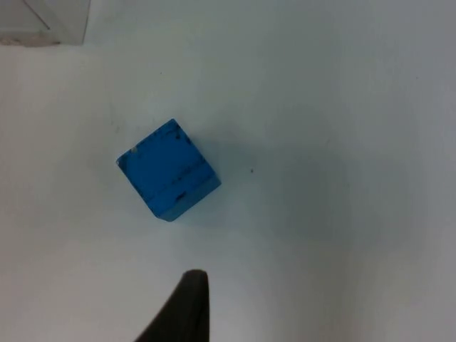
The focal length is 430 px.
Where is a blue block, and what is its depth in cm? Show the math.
Location: (165, 167)
Edges: (144, 139), (193, 204)
Size in the image = √((193 − 144)² + (204 − 139)²) = 81 px
True size ≈ 5.8 cm
Depth = focal length × true size ÷ size in the image = 430 × 5.8 ÷ 81 = 30.8 cm
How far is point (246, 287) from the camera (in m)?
0.319
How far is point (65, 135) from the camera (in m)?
0.349
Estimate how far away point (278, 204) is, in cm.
32.8
